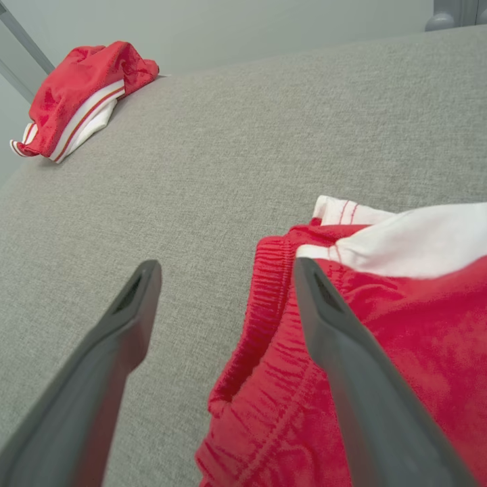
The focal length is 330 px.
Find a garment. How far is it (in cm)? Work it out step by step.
Location: (101, 73)
Endpoints: (19, 154), (132, 46)
Span in pixels = √((132 − 19)² + (154 − 46)²) = 156 px
Real span ≈ 20.9 cm
Distance = focal length × real span ÷ span in pixels = 330 × 20.9 ÷ 156 = 44.2 cm
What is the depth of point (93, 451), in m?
0.062
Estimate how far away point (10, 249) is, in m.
0.341
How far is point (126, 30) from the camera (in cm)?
75.2
